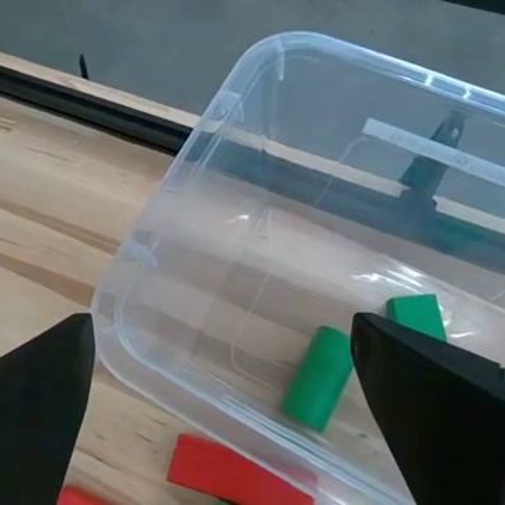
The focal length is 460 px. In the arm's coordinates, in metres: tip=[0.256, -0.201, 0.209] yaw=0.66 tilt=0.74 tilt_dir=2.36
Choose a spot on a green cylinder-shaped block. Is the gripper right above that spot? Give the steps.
Green cylinder-shaped block: at (312, 394)
Going straight down, the gripper lands at: (237, 395)
Gap right in the picture: about 0.048 m
Gap up in the picture: about 0.000 m
Picture right, in the arm's axes = (cos(yaw), sin(yaw)) = (cos(0.66), sin(0.66)) = (0.790, 0.613)
Picture up, in the arm's axes = (-sin(yaw), cos(yaw)) = (-0.613, 0.790)
Move = gap right * picture right + gap up * picture up = 0.048 * (0.790, 0.613) + 0.000 * (-0.613, 0.790) = (0.038, 0.029) m
Goal = tip + move = (0.256, -0.201) + (0.038, 0.029) = (0.294, -0.172) m
Length of the move = sqrt(0.038^2 + 0.029^2) = 0.048 m
Lined up (within 0.02 m)? 0.048 >= 0.02, so no
